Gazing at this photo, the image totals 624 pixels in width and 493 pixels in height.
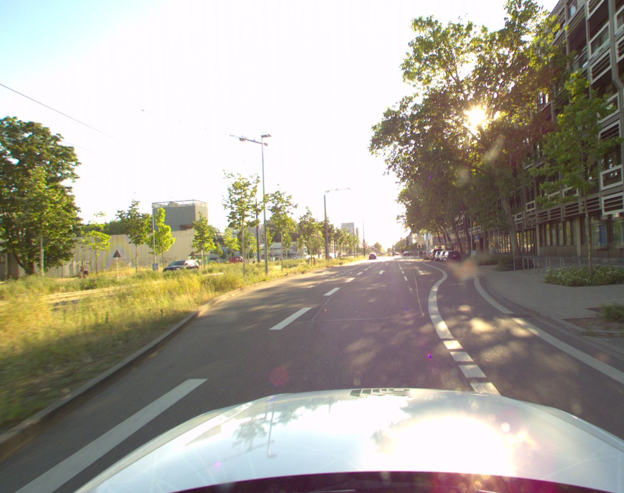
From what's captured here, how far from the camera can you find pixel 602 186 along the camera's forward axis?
19.4m

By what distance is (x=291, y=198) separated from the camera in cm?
2698

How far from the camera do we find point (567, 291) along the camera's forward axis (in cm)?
1033

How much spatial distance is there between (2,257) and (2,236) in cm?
436

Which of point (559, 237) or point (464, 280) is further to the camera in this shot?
point (559, 237)

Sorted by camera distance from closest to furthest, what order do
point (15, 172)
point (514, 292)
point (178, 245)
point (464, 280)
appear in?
point (514, 292) < point (464, 280) < point (15, 172) < point (178, 245)

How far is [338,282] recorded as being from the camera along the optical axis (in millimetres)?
19903

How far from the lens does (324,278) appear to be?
896 inches

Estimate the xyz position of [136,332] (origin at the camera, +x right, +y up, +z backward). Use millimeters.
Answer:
(-3116, -1575, -7397)

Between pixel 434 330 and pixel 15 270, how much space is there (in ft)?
170

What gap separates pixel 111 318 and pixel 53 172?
4084 centimetres

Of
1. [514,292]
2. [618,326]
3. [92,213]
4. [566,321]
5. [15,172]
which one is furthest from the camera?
[92,213]

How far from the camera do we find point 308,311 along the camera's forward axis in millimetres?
10133

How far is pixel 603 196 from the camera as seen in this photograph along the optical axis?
769 inches

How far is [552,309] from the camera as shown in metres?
7.65

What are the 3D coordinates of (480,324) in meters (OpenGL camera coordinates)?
(3.57, -1.61, -7.16)

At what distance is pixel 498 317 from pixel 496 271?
643 inches

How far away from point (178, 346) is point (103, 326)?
182cm

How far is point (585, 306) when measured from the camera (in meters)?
7.61

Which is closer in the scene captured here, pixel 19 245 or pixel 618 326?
pixel 618 326

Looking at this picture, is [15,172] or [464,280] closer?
[464,280]

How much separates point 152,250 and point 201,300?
48215 mm

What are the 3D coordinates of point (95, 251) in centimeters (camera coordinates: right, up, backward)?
(-2360, -54, -4615)
